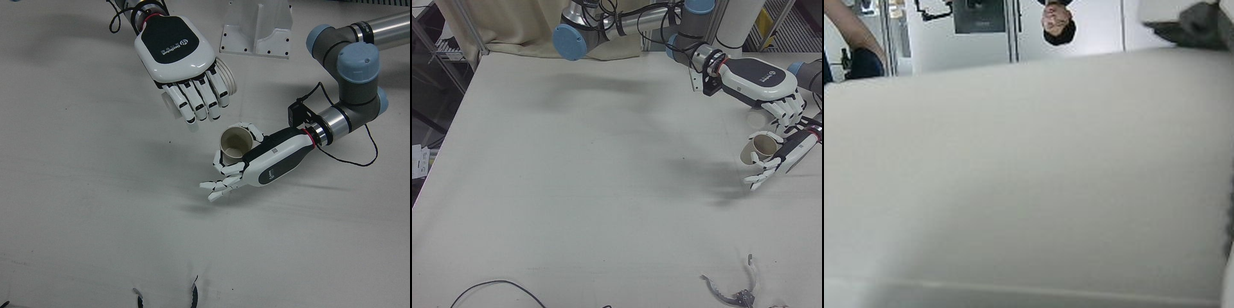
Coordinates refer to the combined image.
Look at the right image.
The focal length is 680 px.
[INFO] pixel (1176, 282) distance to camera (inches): 4.2
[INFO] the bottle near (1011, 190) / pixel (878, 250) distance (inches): 1.1
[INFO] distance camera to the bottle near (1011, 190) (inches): 4.5
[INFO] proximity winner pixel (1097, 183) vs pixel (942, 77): pixel (1097, 183)
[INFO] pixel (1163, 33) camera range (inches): 4.9
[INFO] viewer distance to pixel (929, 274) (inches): 4.8
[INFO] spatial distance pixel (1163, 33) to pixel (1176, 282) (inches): 1.8
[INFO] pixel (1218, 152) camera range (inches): 4.1
